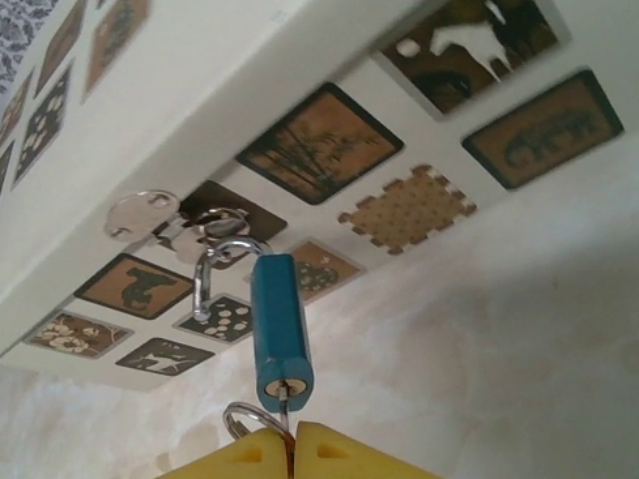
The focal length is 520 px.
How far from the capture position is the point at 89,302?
0.149 m

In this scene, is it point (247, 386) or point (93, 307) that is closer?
point (93, 307)

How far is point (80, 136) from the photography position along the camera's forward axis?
13.8 centimetres

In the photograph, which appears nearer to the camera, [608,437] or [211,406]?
[608,437]

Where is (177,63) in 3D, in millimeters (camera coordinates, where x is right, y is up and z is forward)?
(-30, 38, 109)

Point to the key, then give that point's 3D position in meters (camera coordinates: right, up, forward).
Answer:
(284, 410), at (-0.007, -0.031, 0.093)

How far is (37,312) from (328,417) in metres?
0.091

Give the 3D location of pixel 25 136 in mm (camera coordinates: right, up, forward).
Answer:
(-108, 38, 183)

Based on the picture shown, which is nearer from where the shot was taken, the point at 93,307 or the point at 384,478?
the point at 384,478

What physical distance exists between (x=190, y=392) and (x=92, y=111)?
116 millimetres

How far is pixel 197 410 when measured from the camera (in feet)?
0.635

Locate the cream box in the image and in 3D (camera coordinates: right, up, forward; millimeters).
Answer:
(297, 59), at (-4, 32, 92)

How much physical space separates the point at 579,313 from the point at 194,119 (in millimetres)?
93

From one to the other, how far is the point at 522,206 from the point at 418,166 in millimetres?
32

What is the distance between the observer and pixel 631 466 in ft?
0.329

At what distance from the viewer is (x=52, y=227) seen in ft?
0.411

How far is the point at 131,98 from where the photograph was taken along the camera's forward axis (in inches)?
4.74

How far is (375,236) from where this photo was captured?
147 millimetres

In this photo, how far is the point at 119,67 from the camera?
13.5cm
